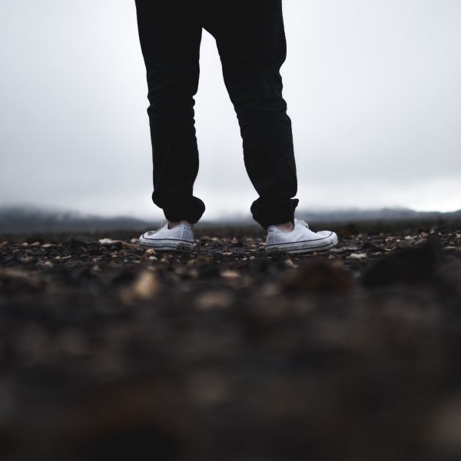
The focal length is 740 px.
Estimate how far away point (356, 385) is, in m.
1.157
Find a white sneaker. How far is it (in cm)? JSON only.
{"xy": [299, 239], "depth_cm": 227.2}
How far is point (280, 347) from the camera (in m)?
1.238
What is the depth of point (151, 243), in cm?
242.5
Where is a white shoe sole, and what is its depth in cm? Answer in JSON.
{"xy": [305, 245], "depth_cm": 227.3}
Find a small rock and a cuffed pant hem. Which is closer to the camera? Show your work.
Small rock: pixel (318, 277), depth ≈ 144.7 cm
Cuffed pant hem: pixel (274, 213), depth ≈ 229.9 cm
Compare the depths: 144.7 < 229.9
Closer to the camera: small rock
